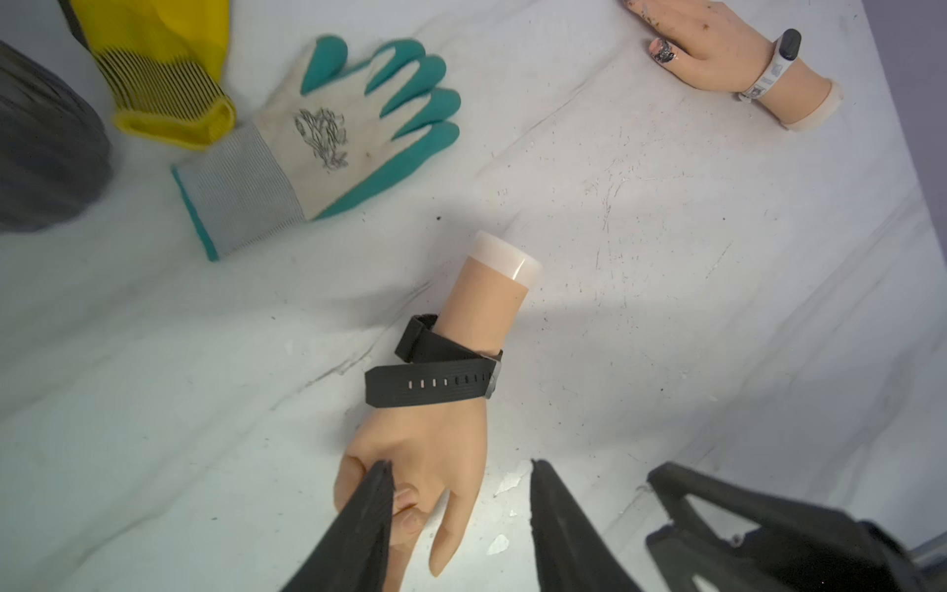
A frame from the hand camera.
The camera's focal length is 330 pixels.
Quick check: fingertips to the yellow glove at <156, 44>, along the approach axis, how far?
1) 86.5 centimeters
2) 22.2 centimeters
3) 34.9 centimeters
4) 54.9 centimeters
Answer: 2)
If the hand keeps moving straight where it points, how far until the fingertips are level with the teal glove at <346, 130>?
1) 10.3 centimeters
2) 21.9 centimeters
Answer: 2)
Quick one: lateral offset from the jaws to the teal glove at <346, 130>?
1) right: 9.2 centimeters
2) left: 9.2 centimeters
Answer: 2)
Is the watch at <445, 373> located on the left relative to the gripper in this image?
1) No
2) Yes
Answer: 2)
